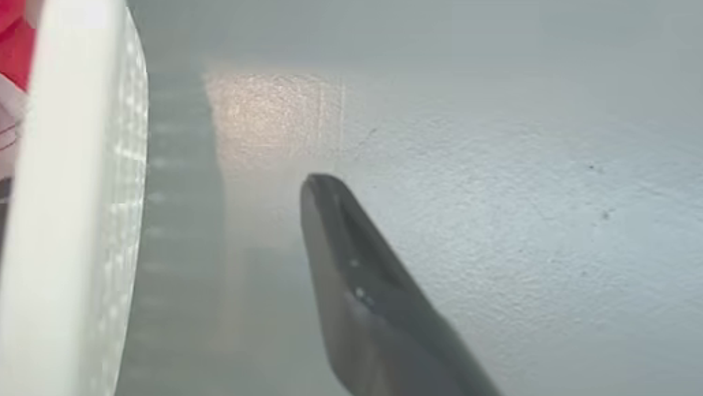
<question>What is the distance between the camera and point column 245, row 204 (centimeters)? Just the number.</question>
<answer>18.9</answer>
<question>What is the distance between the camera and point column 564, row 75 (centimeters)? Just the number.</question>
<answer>22.4</answer>
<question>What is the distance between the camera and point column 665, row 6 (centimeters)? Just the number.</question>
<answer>22.4</answer>
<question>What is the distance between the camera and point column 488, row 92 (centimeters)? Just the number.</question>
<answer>22.1</answer>
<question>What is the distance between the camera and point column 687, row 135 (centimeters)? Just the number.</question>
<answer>22.3</answer>
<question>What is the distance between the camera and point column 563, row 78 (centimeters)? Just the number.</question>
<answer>22.4</answer>
